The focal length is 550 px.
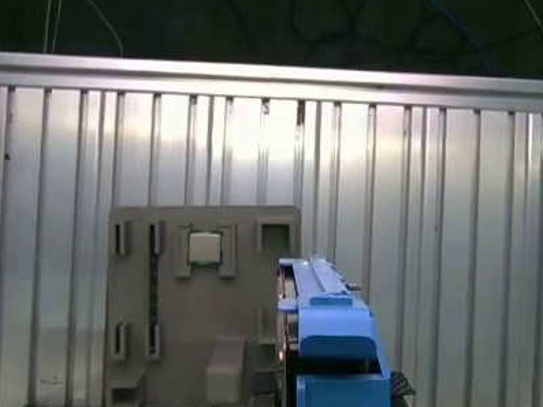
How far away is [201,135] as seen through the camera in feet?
1.983

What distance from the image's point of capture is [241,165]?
23.78 inches

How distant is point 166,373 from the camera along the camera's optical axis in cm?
59.3

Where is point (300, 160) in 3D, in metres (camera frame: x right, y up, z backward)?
(0.032, 0.048, -0.605)

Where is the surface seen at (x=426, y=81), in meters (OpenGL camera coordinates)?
(0.175, 0.138, -0.603)

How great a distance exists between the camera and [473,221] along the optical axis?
607 millimetres

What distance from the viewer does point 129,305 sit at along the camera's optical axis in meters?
0.593

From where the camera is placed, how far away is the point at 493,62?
144.5 centimetres

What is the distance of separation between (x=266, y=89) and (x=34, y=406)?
0.429 metres

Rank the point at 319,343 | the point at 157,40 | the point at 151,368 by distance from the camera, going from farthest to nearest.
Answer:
1. the point at 157,40
2. the point at 151,368
3. the point at 319,343

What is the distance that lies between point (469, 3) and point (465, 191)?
3.413 ft

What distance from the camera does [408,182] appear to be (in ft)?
1.989

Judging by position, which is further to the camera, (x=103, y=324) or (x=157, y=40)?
(x=157, y=40)

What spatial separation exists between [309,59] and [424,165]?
0.898m

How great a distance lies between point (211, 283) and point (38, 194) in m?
0.213

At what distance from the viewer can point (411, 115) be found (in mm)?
607

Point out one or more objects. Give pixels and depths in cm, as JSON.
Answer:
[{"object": "disk", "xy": [327, 325], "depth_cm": 12.3}]
